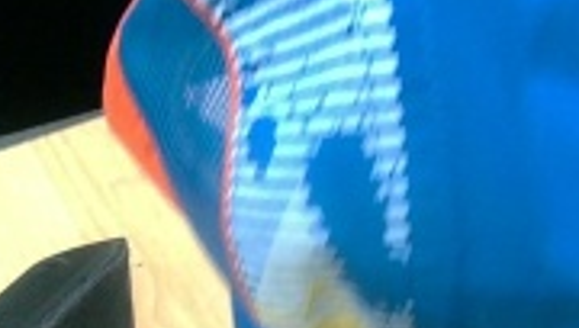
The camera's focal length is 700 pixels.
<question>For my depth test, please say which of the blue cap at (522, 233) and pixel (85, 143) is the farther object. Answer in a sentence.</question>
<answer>Of the blue cap at (522, 233) and pixel (85, 143), the one farther from the camera is pixel (85, 143).</answer>
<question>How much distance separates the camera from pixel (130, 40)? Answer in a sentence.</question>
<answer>From the viewpoint of this photo, pixel (130, 40) is 0.178 m away.</answer>
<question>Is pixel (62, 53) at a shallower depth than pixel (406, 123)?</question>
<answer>No.</answer>
